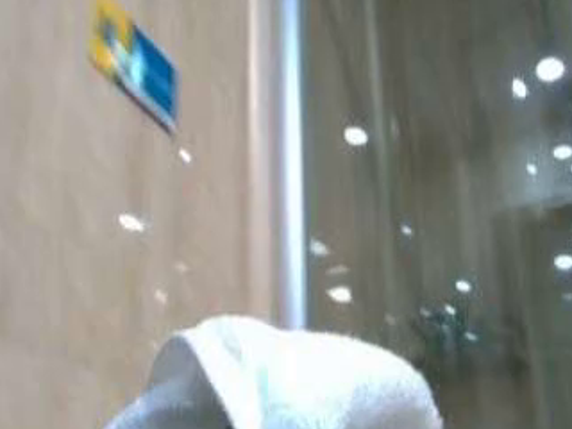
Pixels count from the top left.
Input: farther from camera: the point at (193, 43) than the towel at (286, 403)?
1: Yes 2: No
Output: 1
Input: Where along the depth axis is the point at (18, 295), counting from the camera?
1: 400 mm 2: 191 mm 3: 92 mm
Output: 1
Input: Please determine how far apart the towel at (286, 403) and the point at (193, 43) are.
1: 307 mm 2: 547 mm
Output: 2
